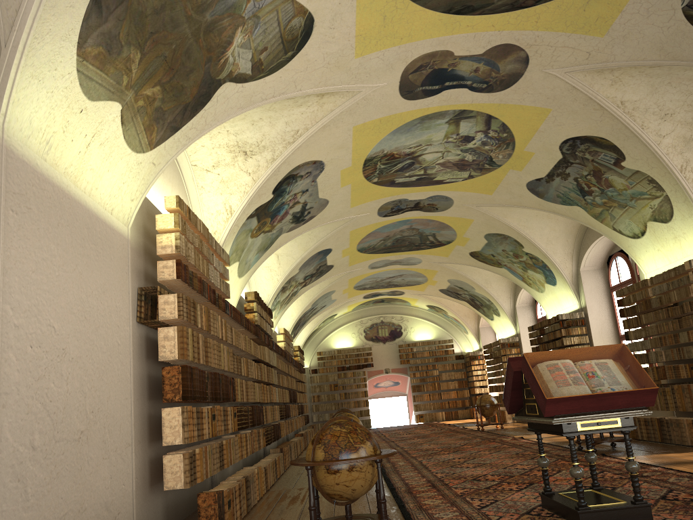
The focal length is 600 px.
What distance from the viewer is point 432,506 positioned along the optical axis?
341 inches

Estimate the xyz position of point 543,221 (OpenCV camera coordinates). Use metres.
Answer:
(6.42, -1.66, 19.51)

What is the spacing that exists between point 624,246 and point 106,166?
13.9m

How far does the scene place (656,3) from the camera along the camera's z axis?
30.0 feet

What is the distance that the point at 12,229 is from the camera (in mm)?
5154

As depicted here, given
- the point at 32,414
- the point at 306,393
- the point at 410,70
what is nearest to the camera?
the point at 32,414

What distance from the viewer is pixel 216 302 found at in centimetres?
1093

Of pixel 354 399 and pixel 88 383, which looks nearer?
pixel 88 383

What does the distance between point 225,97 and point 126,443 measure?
4986 mm

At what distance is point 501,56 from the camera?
35.9 ft

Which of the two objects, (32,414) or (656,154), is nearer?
(32,414)

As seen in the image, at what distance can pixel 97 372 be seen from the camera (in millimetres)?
6655

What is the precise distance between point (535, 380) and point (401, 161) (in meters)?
9.40

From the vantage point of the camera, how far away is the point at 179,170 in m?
11.7

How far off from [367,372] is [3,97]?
33512mm

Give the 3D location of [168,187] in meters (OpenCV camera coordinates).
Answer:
(-3.19, -1.51, 10.75)

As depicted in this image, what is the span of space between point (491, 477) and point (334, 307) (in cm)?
2384

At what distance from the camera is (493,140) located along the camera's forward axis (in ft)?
47.2

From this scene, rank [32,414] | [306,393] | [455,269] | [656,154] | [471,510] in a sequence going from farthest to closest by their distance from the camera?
[306,393]
[455,269]
[656,154]
[471,510]
[32,414]

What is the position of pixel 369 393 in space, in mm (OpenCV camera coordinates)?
(1529, 7967, 39296)

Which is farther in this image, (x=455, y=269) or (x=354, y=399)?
(x=354, y=399)

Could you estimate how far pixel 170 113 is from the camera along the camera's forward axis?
7.99m

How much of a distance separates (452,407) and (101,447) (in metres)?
31.5
